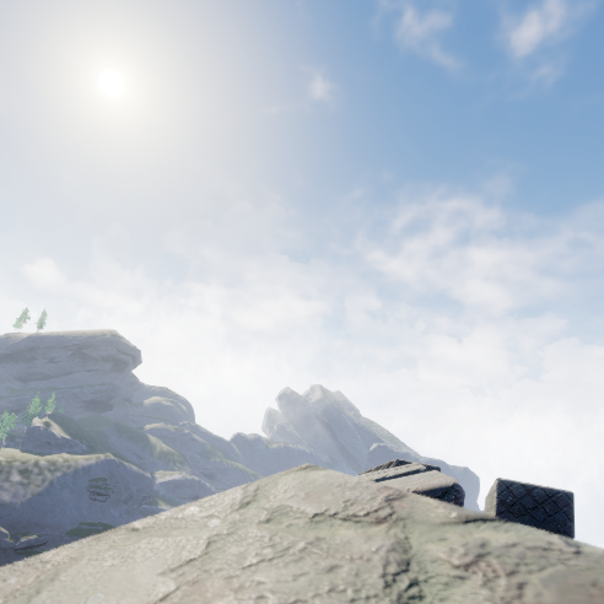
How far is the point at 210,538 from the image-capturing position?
0.51 meters

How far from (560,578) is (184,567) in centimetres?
39

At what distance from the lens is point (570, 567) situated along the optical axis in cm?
35

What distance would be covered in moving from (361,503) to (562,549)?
25 cm

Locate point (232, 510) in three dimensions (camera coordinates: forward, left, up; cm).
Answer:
(60, 12, -35)

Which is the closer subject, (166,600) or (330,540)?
(166,600)

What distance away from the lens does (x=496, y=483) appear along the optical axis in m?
8.33

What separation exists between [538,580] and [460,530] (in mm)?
106

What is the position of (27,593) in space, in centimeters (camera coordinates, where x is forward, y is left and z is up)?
(43, 34, -37)

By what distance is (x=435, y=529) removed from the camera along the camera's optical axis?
45cm

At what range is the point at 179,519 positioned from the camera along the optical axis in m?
0.60

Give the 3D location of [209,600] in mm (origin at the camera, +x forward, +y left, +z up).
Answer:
(366, 96, -309)

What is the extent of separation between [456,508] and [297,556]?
0.21 meters

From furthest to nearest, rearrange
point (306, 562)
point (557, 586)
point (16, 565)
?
point (16, 565) > point (306, 562) > point (557, 586)

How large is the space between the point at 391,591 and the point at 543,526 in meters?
9.81

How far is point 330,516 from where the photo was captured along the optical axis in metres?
0.53

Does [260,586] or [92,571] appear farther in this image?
[92,571]

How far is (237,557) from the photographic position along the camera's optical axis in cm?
45

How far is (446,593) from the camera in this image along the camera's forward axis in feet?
1.10

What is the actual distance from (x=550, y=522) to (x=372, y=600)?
985 centimetres

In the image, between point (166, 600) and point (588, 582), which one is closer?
point (588, 582)

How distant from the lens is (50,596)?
41cm

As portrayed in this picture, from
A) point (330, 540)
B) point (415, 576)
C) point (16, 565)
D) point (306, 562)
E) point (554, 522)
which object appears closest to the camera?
point (415, 576)
